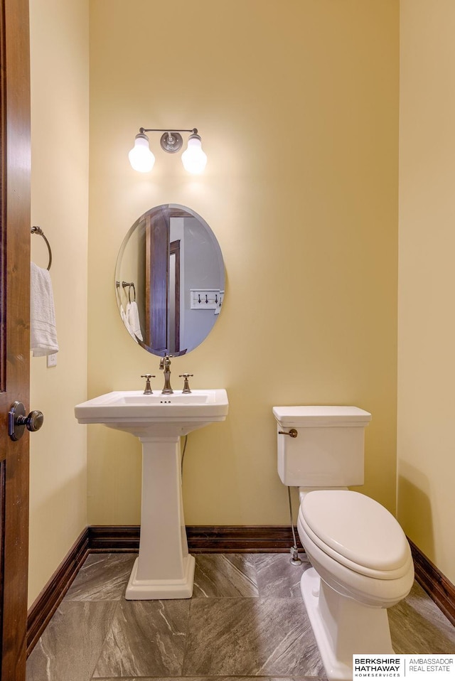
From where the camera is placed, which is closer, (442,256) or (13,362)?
(13,362)

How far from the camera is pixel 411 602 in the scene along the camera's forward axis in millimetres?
1484

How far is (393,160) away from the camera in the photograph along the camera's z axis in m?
1.86

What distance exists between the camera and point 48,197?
4.70ft

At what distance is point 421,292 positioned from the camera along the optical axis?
1656mm

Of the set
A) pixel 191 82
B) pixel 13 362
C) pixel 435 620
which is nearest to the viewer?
pixel 13 362

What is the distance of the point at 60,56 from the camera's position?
1.51 meters

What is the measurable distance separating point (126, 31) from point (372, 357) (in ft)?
7.13

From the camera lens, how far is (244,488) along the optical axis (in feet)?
6.10

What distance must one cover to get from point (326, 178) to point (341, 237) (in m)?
0.32

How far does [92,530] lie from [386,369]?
1.79 metres

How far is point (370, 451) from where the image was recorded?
187 cm

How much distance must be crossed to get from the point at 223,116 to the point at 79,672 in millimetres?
2455

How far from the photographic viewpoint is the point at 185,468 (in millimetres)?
1865

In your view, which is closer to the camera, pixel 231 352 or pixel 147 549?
pixel 147 549

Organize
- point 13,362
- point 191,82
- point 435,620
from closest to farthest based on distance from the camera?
point 13,362
point 435,620
point 191,82

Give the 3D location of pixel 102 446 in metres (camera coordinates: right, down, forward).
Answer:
(-0.67, 0.57, 1.87)

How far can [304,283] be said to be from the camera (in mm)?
1862

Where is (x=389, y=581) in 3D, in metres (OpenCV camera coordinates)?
(0.47, 0.69, 1.00)

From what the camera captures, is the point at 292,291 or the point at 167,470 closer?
the point at 167,470

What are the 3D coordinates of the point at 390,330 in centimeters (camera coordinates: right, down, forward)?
(88, -5, 187)

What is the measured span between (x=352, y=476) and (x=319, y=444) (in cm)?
22

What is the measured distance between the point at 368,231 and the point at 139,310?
1.30 m
